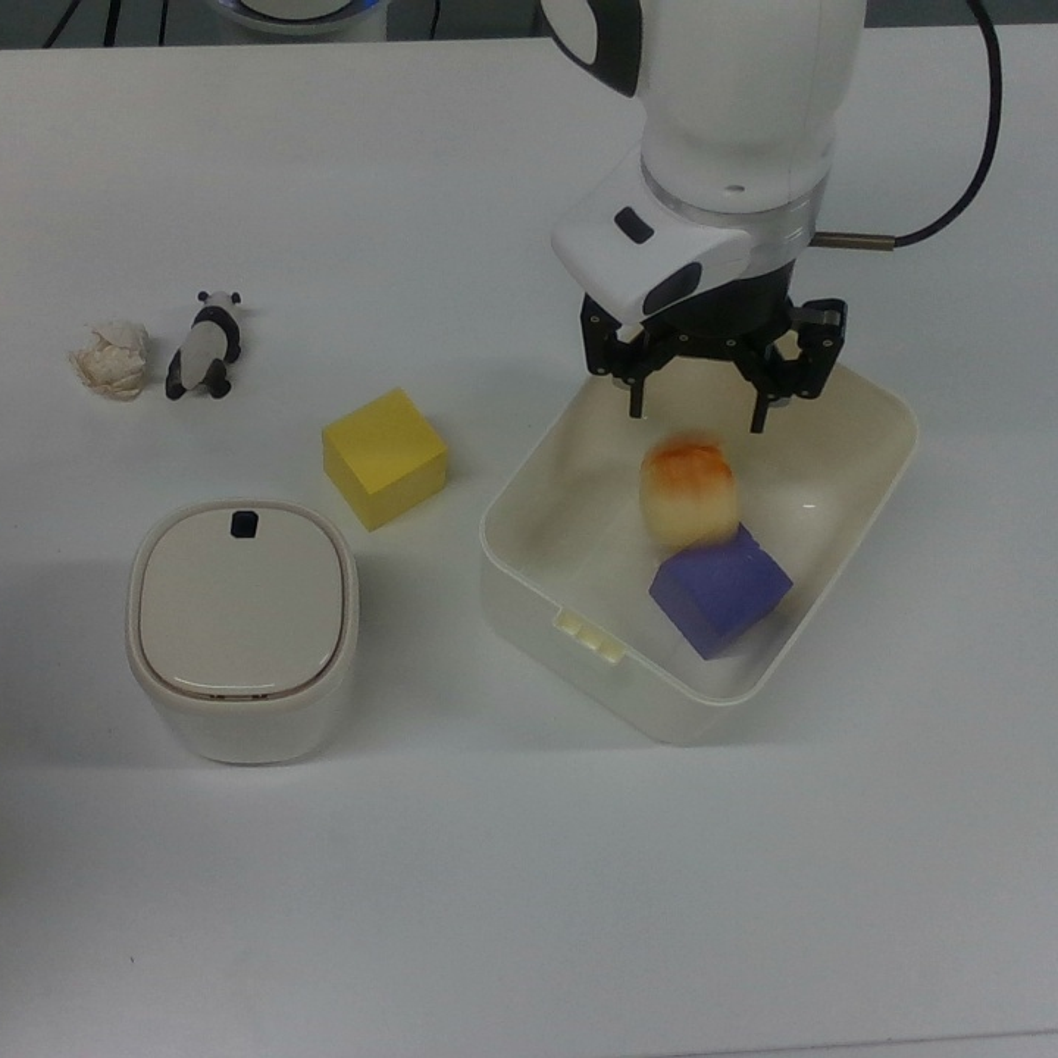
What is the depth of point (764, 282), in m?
0.649
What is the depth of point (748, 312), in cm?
66.6
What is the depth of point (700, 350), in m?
0.738
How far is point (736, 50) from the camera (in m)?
0.518
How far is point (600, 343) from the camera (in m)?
0.749
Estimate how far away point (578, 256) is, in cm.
62.4
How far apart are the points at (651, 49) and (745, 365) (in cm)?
22.2
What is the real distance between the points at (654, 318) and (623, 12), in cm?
19.7
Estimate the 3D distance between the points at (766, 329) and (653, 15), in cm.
21.5
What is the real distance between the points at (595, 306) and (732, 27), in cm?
22.9
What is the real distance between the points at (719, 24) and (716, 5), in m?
0.008
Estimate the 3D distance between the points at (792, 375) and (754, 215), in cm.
17.8
